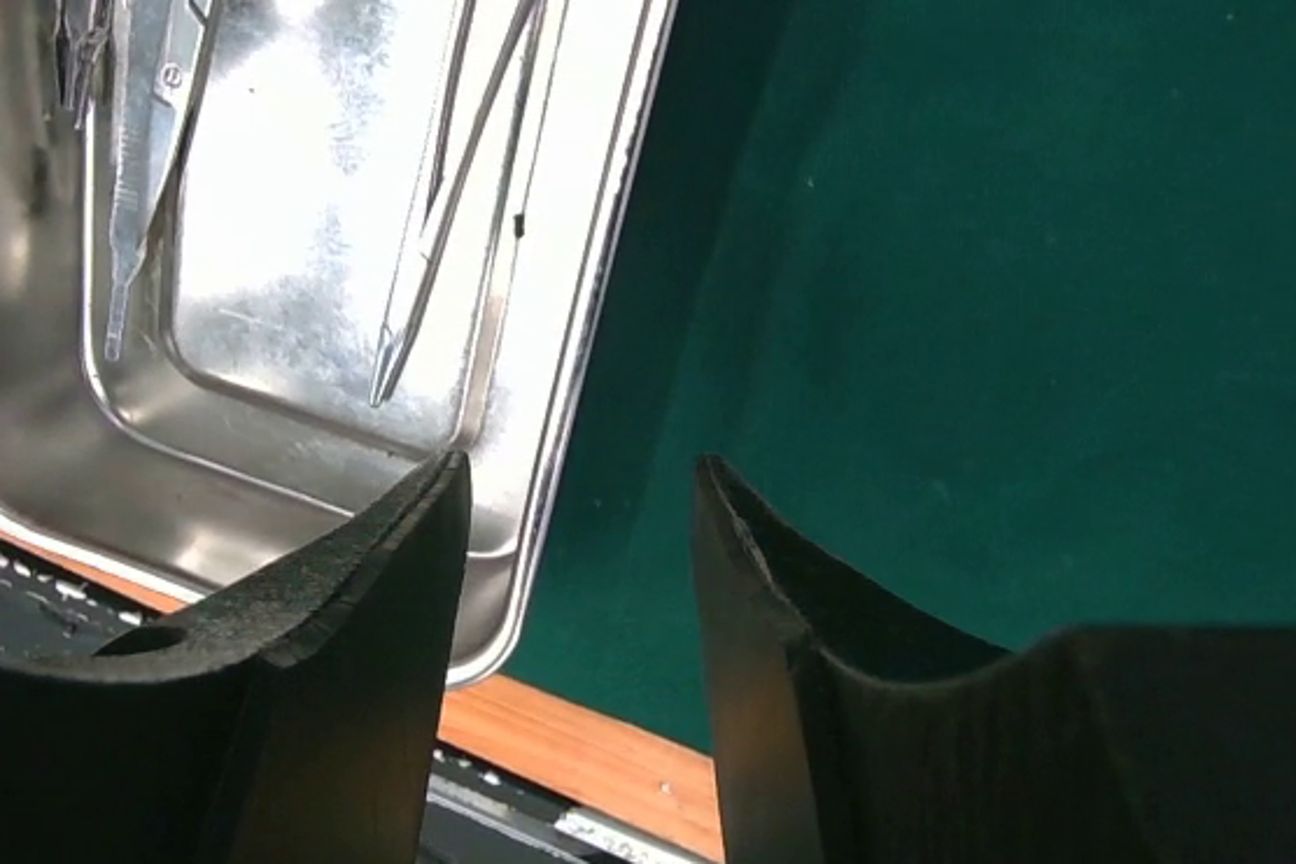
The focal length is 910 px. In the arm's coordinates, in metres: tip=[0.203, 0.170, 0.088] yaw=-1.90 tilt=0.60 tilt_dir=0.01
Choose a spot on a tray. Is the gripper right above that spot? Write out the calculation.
Tray: at (173, 462)
Spot straight below the gripper: (656, 352)
Offset right in the picture: about -0.141 m
Offset up in the picture: about -0.044 m
Picture right, in the arm's axes = (cos(yaw), sin(yaw)) = (cos(-1.90), sin(-1.90)) = (-0.323, -0.946)
Picture up, in the arm's axes = (-sin(yaw), cos(yaw)) = (0.946, -0.323)
Move = offset right * picture right + offset up * picture up = -0.141 * (-0.323, -0.946) + (-0.044) * (0.946, -0.323) = (0.004, 0.148) m
Target = tip + move = (0.203, 0.170) + (0.004, 0.148) = (0.207, 0.318) m
Distance to move = sqrt(0.004^2 + 0.148^2) = 0.148 m
Lined up (within 0.02 m)? 0.148 >= 0.02, so no
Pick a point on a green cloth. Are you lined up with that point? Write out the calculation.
Green cloth: at (991, 261)
Spot straight below the gripper: (656, 352)
Offset right in the picture: about 0.073 m
Offset up in the picture: about 0.026 m
Picture right, in the arm's axes = (cos(yaw), sin(yaw)) = (cos(-1.90), sin(-1.90)) = (-0.323, -0.946)
Picture up, in the arm's axes = (-sin(yaw), cos(yaw)) = (0.946, -0.323)
Move = offset right * picture right + offset up * picture up = 0.073 * (-0.323, -0.946) + 0.026 * (0.946, -0.323) = (0.001, -0.077) m
Target = tip + move = (0.203, 0.170) + (0.001, -0.077) = (0.204, 0.093) m
Distance to move = sqrt(0.001^2 + (-0.077)^2) = 0.077 m
Lined up (within 0.02 m)? 0.077 >= 0.02, so no
